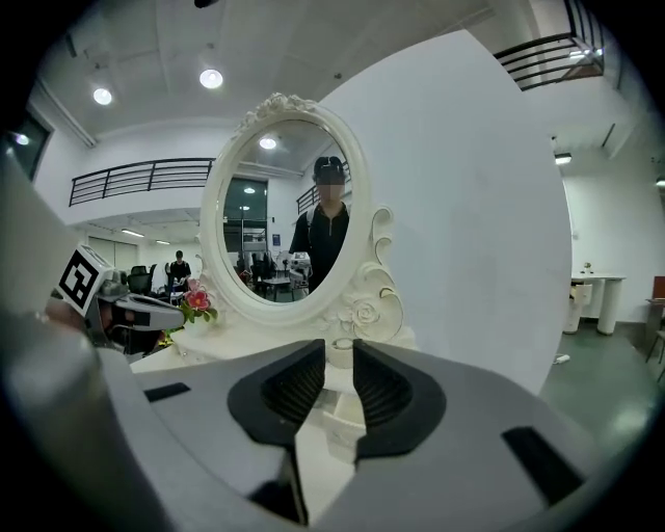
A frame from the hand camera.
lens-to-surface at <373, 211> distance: 320 mm
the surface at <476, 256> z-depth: 378 mm
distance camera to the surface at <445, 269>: 460 mm
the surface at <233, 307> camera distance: 407 mm
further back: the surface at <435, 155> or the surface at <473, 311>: The surface at <435, 155>
